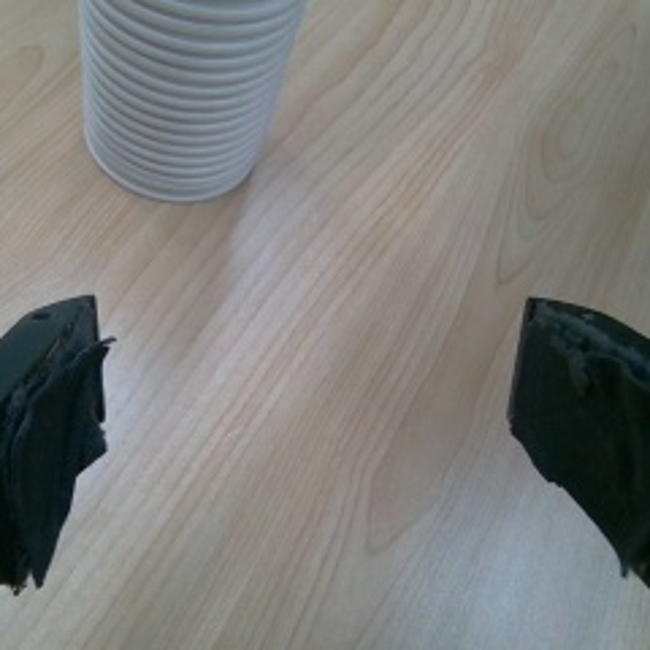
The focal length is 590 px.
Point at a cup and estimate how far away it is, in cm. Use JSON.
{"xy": [182, 58], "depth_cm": 18.1}
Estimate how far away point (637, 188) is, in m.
0.294
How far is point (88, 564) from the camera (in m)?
0.166
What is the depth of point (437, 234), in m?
0.252
